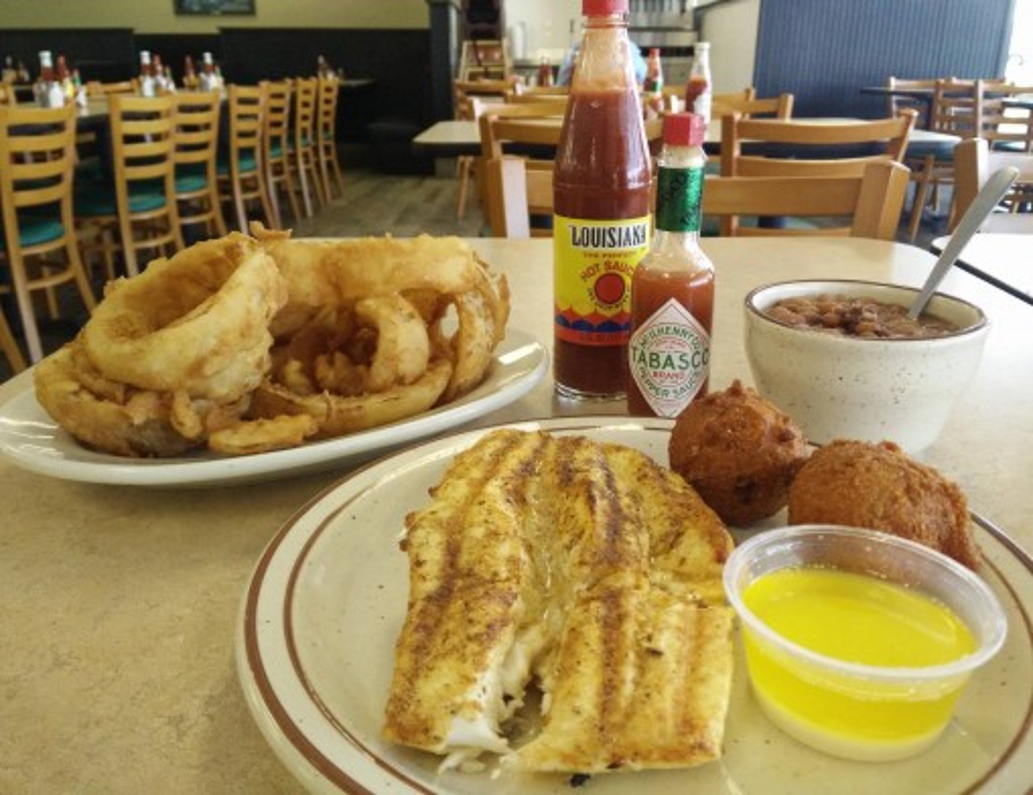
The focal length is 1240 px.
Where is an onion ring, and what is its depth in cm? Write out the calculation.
Location: (191, 321)
Edge pixels: (90, 359), (285, 286)
Apparent size = √((285 - 90)² + (359 - 286)²) = 208 px
Actual size ≈ 9.1 cm
Depth = focal length · actual size / apparent size = 1240 · 9.1 / 208 = 54.2 cm
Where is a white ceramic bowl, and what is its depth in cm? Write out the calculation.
Location: (863, 368)
Edge pixels: (747, 355), (971, 378)
Apparent size = √((971 - 747)² + (378 - 355)²) = 225 px
Actual size ≈ 9.7 cm
Depth = focal length · actual size / apparent size = 1240 · 9.7 / 225 = 53.5 cm
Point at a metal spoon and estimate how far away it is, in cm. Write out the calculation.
Location: (965, 232)
Edge pixels: (910, 317), (1009, 167)
Apparent size = √((1009 - 910)² + (317 - 167)²) = 180 px
Actual size ≈ 8.5 cm
Depth = focal length · actual size / apparent size = 1240 · 8.5 / 180 = 58.6 cm
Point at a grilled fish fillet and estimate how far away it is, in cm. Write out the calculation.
Location: (563, 609)
Edge pixels: (417, 512), (721, 723)
Apparent size = √((721 - 417)² + (723 - 512)²) = 370 px
Actual size ≈ 12.4 cm
Depth = focal length · actual size / apparent size = 1240 · 12.4 / 370 = 41.6 cm
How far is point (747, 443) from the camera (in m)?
0.49
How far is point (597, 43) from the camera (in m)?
0.60
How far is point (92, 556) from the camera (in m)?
0.51
